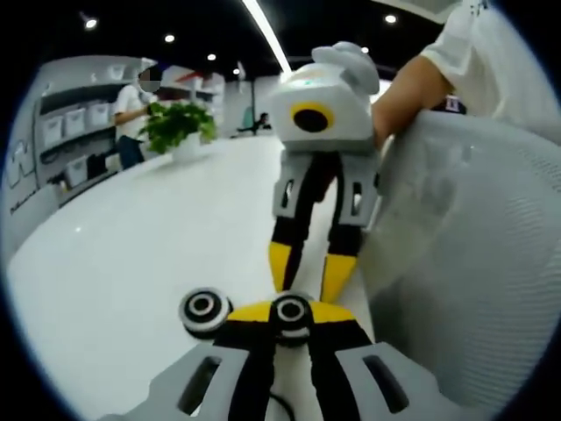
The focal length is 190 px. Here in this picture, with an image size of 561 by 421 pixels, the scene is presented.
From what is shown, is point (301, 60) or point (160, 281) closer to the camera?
point (160, 281)

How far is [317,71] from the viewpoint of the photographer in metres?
0.094

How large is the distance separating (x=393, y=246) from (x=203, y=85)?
4.404 metres

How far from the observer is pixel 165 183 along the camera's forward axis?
0.463 metres

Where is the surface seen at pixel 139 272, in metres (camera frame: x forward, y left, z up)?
(0.162, 0.174, -0.066)

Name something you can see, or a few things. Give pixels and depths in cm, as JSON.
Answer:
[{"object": "potted plant", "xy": [177, 127], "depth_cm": 58.9}]

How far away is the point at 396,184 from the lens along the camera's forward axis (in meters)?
0.205

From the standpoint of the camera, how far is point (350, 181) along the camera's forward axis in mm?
136

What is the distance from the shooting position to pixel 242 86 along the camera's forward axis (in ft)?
5.595

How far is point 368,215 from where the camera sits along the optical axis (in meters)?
0.127

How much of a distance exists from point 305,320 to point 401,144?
0.788 feet

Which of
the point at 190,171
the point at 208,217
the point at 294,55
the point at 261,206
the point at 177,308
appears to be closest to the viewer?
the point at 177,308

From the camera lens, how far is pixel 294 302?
12.6 centimetres

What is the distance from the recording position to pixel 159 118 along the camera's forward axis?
21.65 inches

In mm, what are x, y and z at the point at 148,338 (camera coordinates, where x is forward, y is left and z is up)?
(97, 115, -102)

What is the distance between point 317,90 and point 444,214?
0.155 m

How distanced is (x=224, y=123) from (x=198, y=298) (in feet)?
17.429

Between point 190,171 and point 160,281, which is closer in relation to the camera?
point 160,281
